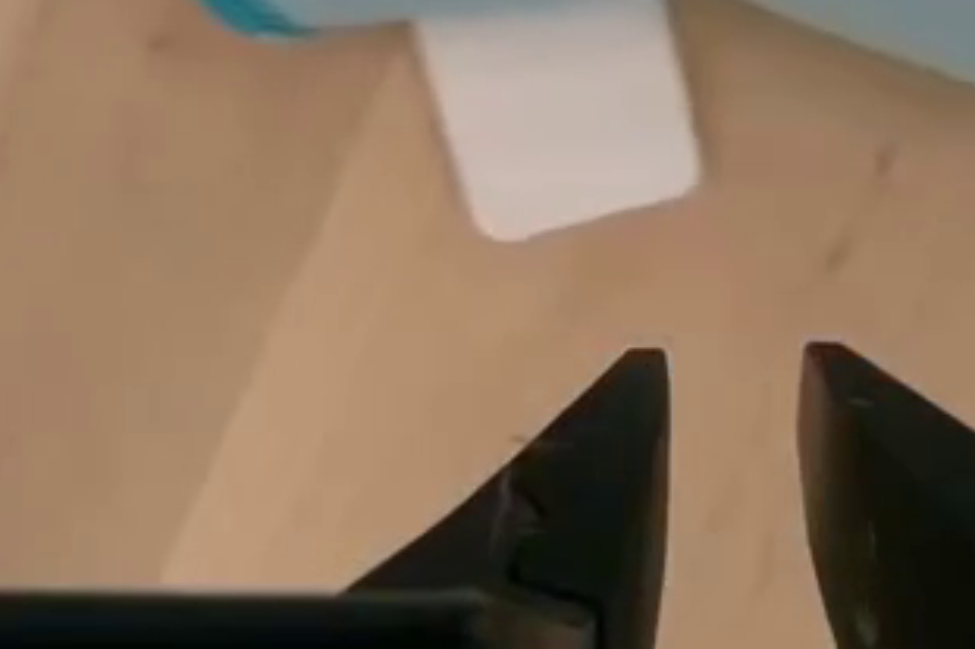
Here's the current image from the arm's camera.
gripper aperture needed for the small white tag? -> I'd say 3.7 centimetres.
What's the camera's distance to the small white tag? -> Maybe 15.2 centimetres.
